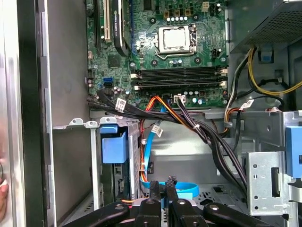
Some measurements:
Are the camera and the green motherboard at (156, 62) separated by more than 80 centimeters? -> no
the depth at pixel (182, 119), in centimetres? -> around 27.1 centimeters
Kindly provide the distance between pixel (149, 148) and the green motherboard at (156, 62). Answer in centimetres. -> around 14.9 centimeters
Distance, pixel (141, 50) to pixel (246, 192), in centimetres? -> around 26.6 centimeters
